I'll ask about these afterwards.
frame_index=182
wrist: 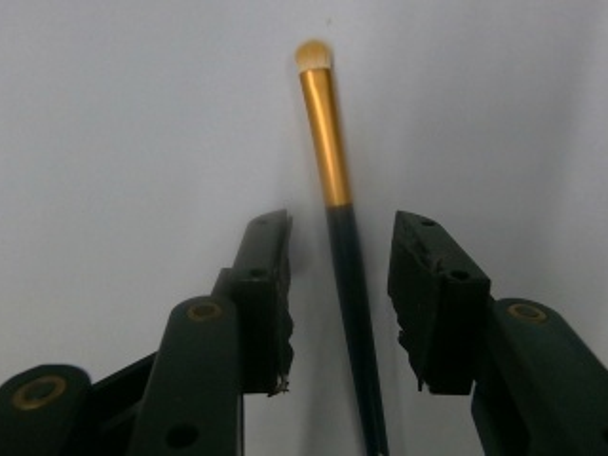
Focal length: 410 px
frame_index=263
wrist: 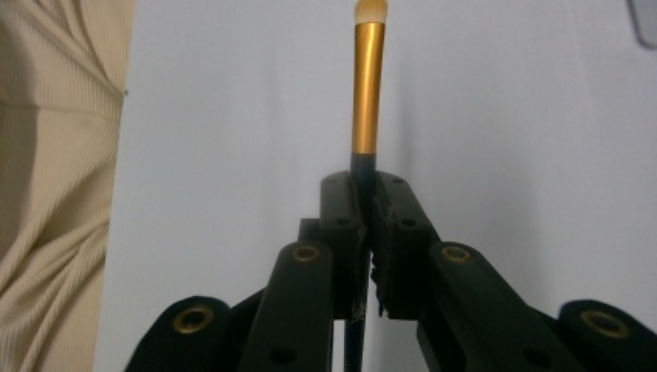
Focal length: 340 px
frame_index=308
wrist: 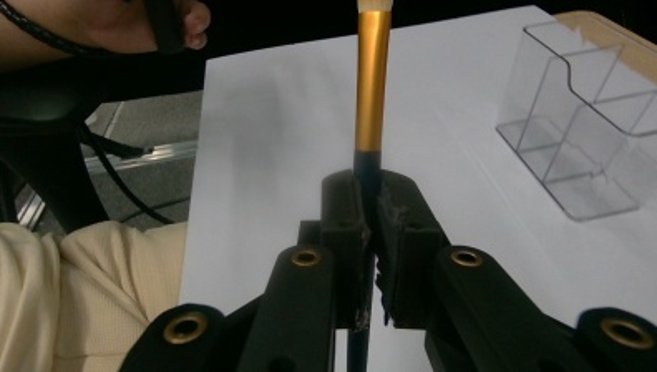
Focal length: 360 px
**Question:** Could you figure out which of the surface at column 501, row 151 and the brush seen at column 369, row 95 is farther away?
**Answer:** the surface at column 501, row 151

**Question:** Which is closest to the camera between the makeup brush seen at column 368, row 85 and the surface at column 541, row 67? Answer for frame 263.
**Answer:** the makeup brush seen at column 368, row 85

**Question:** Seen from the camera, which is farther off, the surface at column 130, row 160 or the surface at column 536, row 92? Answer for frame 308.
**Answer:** the surface at column 130, row 160

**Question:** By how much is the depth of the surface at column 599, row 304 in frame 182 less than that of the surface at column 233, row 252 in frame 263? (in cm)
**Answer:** 5.4 centimetres

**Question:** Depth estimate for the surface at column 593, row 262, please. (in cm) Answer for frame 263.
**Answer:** 17.4 centimetres

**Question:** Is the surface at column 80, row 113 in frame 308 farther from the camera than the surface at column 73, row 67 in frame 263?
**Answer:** yes

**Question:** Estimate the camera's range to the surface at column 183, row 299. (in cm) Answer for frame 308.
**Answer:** 26.0 centimetres

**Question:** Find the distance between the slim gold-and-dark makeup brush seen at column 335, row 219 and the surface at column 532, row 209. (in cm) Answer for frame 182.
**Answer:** 5.8 centimetres

